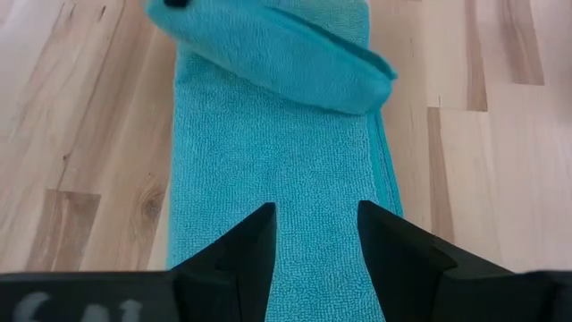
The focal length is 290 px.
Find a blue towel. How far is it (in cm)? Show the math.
Position in the image: (282, 83)
Opposite edges: (172, 164), (389, 154)
Span in the image = √((389 − 172)² + (164 − 154)²) = 217 px
Actual span ≈ 15.0 cm
Distance from the camera = focal length × actual span / span in the image = 290 × 15.0 / 217 = 20.0 cm
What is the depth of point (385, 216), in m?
0.09
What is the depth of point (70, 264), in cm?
18.4
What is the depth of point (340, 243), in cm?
18.2
